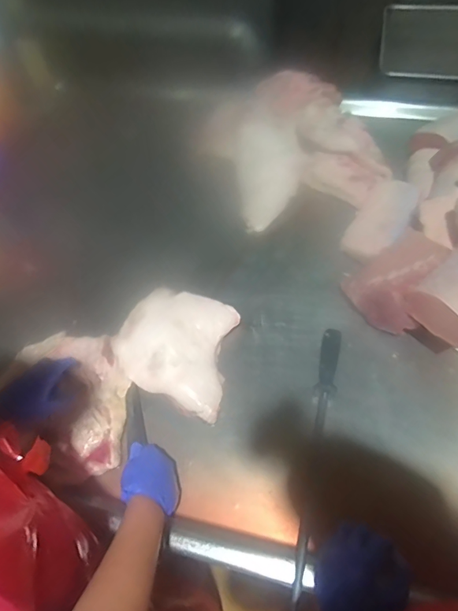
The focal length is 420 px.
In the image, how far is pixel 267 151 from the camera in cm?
93.2

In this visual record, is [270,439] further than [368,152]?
No

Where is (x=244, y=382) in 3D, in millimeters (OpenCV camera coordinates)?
(25, 130, 706)

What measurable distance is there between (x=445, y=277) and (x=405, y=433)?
246 mm

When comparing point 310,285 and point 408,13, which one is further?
point 408,13

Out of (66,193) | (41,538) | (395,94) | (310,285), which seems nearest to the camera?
(41,538)

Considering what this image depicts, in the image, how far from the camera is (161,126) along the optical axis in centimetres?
103.3

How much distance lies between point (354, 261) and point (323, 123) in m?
0.33

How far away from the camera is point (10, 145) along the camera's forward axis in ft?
3.33

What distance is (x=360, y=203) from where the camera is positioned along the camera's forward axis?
34.63 inches

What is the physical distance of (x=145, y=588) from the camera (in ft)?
1.43

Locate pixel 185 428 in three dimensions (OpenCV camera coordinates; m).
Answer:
(-0.070, 0.196, 0.671)

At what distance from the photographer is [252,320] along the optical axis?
78.3 cm

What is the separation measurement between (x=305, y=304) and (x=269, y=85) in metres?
0.54

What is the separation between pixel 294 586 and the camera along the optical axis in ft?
1.70

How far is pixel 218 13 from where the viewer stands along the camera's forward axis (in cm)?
181.7

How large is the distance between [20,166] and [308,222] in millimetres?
687

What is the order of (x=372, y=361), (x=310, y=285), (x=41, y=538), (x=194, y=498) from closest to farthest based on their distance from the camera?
(x=41, y=538)
(x=194, y=498)
(x=372, y=361)
(x=310, y=285)

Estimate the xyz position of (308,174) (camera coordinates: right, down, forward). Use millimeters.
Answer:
(170, -281, 917)

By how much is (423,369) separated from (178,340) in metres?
0.41

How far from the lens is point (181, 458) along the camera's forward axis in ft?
2.13

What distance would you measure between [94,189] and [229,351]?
581 millimetres

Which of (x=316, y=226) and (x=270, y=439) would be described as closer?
(x=270, y=439)
